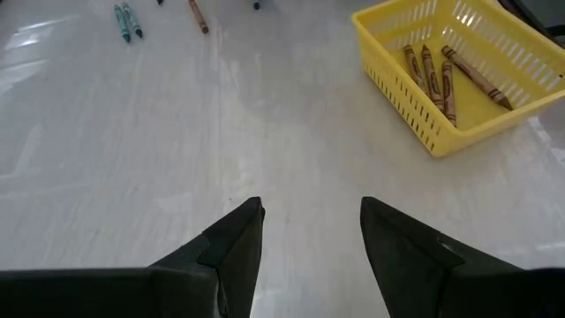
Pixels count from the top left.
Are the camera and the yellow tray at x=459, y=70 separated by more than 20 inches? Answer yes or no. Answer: no
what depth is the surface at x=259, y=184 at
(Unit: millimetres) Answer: 244 millimetres
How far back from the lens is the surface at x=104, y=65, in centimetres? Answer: 35 centimetres
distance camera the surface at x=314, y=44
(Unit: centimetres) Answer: 34 centimetres
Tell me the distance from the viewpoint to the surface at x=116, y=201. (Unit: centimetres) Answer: 25 centimetres
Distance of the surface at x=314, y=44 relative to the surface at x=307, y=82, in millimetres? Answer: 63 millimetres
